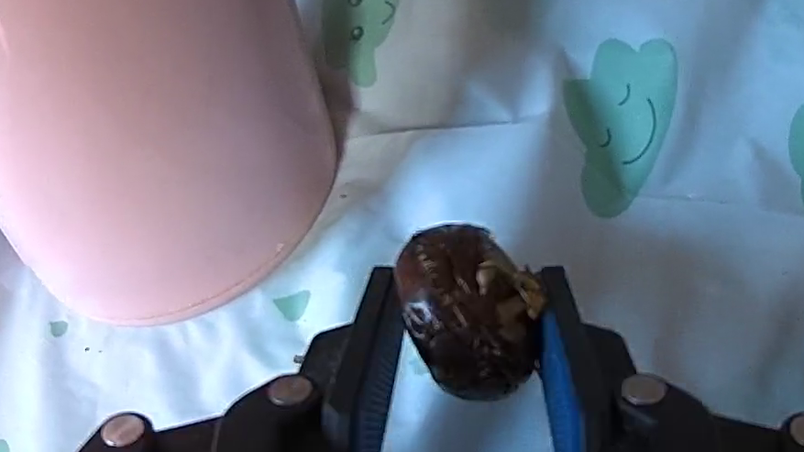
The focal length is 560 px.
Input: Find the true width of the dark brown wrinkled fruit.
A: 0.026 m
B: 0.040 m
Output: A
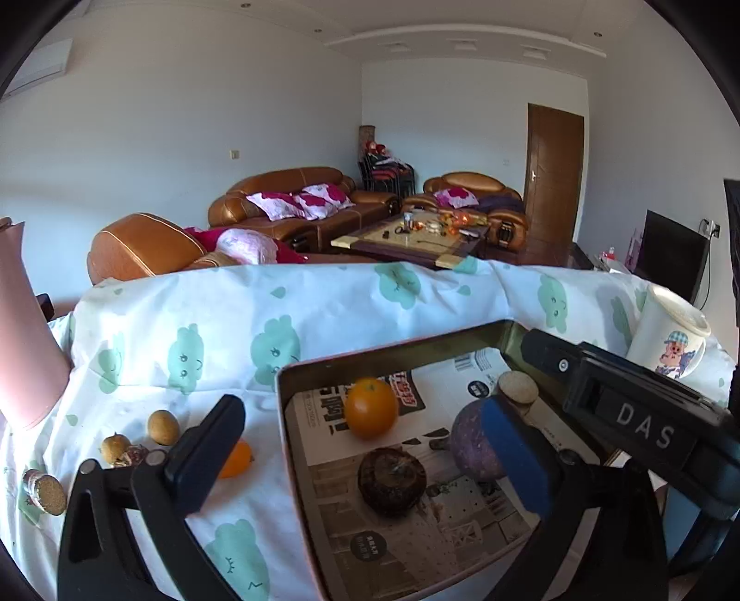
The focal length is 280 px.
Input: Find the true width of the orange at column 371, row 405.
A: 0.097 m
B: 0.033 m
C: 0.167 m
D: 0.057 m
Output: B
